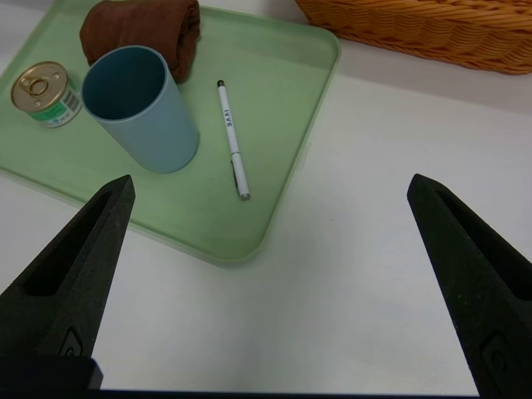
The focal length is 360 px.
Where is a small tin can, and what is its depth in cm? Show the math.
Location: (45, 97)
Opposite edges: (29, 66), (58, 126)
Apparent size = √((58 − 29)² + (126 − 66)²) = 67 px
Real size ≈ 7.4 cm
Distance from the camera = focal length × real size / apparent size = 360 × 7.4 / 67 = 39.8 cm
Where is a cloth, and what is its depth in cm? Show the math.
Location: (155, 24)
Opposite edges: (81, 41), (196, 41)
Apparent size = 196 − 81 = 115 px
Real size ≈ 12.1 cm
Distance from the camera = focal length × real size / apparent size = 360 × 12.1 / 115 = 37.9 cm
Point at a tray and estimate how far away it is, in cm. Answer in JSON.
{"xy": [271, 56], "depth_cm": 38.6}
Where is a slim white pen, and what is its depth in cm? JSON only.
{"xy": [239, 173], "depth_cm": 33.5}
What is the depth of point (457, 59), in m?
0.340
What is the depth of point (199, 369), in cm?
29.2
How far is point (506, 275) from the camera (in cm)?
8.2
